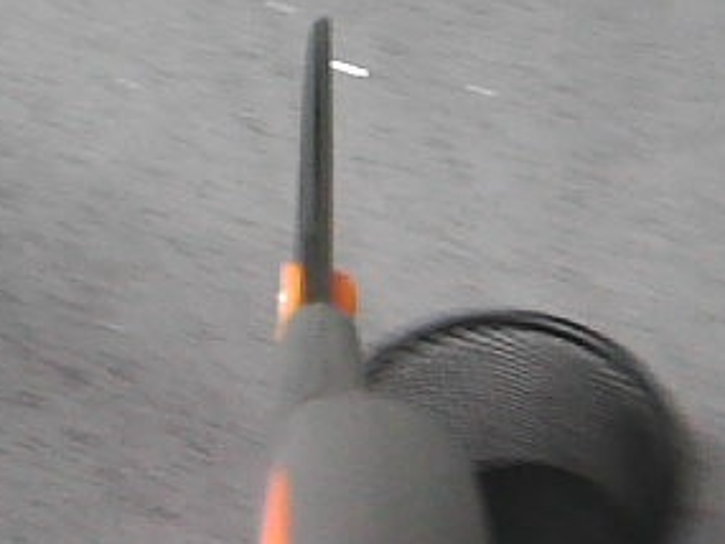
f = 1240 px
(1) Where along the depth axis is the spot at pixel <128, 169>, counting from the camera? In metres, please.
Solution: 0.480
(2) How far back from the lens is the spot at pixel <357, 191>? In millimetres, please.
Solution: 455
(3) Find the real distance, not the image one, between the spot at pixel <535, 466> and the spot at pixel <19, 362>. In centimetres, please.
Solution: 19.0
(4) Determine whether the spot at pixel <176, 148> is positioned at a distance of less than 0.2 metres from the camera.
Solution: nope
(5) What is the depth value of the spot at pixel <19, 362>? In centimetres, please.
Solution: 44.3
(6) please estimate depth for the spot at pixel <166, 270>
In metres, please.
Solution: 0.452
